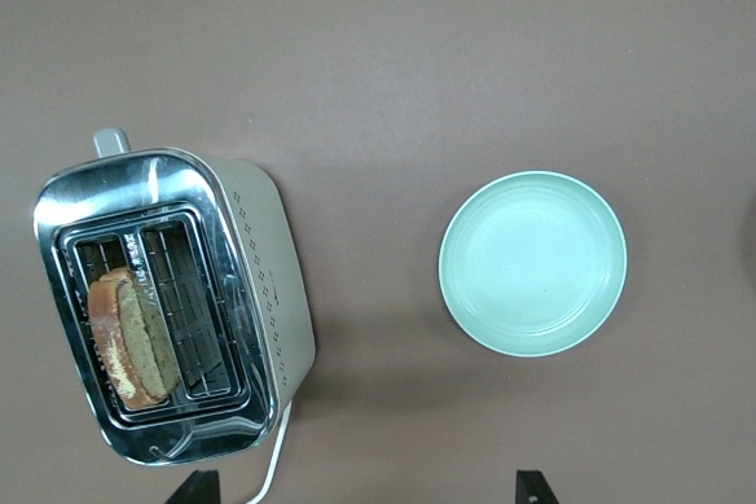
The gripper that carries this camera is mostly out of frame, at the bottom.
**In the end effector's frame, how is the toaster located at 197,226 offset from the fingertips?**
left by 14.2 centimeters, up by 9.1 centimeters, forward by 21.5 centimeters

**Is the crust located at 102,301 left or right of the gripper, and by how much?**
left by 19.9 centimeters

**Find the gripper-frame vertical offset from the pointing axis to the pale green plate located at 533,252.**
up by 7.0 centimeters

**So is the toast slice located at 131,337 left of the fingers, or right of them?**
left

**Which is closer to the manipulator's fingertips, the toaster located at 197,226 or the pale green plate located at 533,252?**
the toaster

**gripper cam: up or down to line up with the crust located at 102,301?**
up

